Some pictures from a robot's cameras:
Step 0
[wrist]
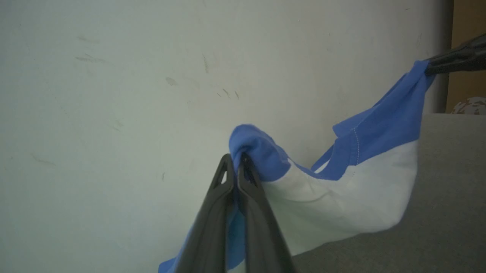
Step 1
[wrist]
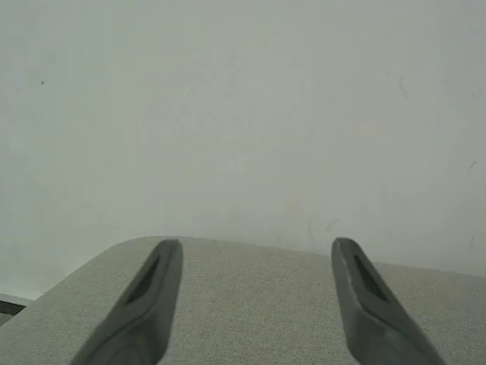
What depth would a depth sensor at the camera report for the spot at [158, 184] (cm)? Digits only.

70.6

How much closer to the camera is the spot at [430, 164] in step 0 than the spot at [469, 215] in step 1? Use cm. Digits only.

26.2

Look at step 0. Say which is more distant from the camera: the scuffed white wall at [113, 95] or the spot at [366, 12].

spot at [366, 12]

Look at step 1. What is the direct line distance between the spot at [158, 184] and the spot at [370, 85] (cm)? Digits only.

39.6

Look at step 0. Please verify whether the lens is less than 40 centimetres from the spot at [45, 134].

Yes.

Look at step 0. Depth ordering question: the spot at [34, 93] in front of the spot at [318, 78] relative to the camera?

Yes.

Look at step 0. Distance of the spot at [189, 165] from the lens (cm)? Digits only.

29.3

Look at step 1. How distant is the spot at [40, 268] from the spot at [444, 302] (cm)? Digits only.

81.5

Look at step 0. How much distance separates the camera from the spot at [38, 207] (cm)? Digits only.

22.1

